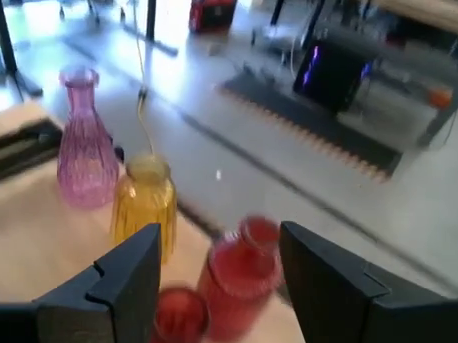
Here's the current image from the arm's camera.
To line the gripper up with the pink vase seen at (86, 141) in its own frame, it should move 4.6 in left and 0.9 in down.
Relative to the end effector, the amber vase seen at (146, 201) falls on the left.
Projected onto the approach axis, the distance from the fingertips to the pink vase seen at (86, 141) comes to 8.8 in.
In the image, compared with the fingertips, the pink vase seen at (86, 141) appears higher.
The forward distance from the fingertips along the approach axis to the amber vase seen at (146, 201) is 5.8 in.
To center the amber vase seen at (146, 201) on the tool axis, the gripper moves 1.9 in left and 2.1 in down.
